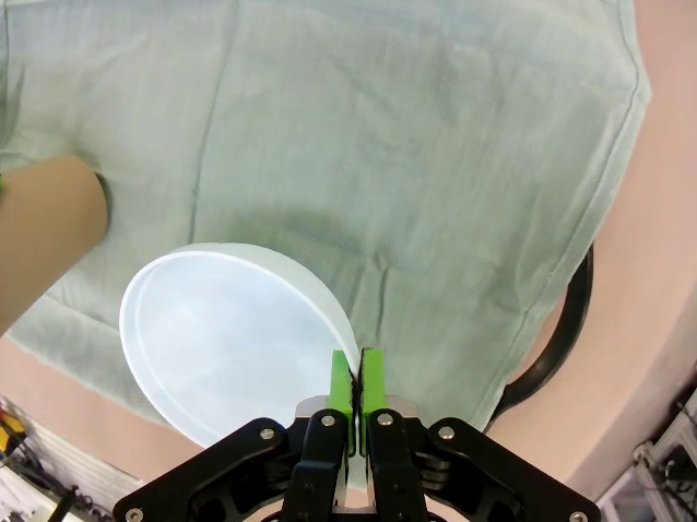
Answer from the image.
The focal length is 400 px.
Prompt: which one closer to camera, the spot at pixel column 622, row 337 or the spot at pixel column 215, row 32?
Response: The spot at pixel column 215, row 32.

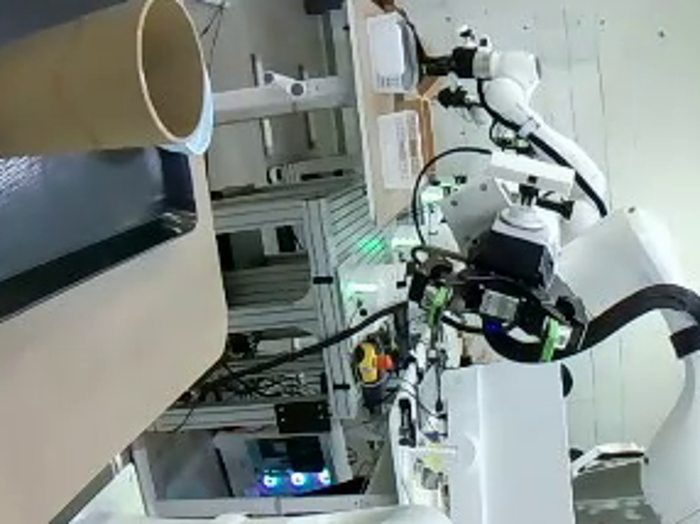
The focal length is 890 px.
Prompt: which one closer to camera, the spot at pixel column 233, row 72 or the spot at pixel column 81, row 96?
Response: The spot at pixel column 81, row 96.

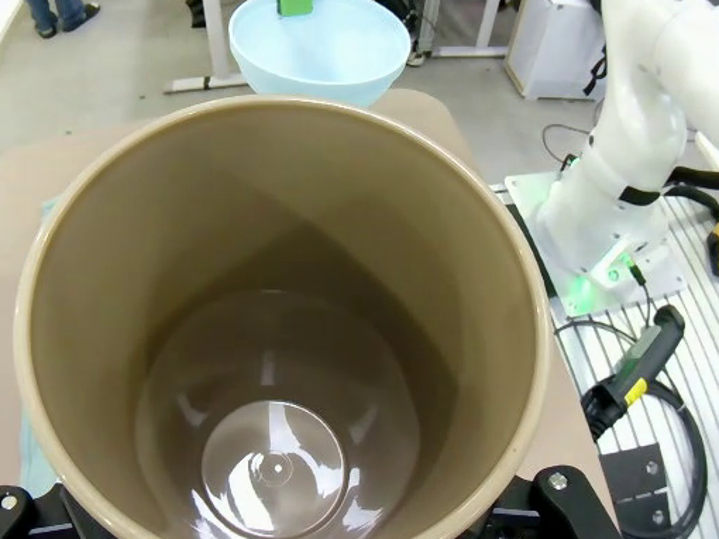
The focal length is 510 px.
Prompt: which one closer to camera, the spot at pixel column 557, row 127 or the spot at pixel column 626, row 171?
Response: The spot at pixel column 626, row 171.

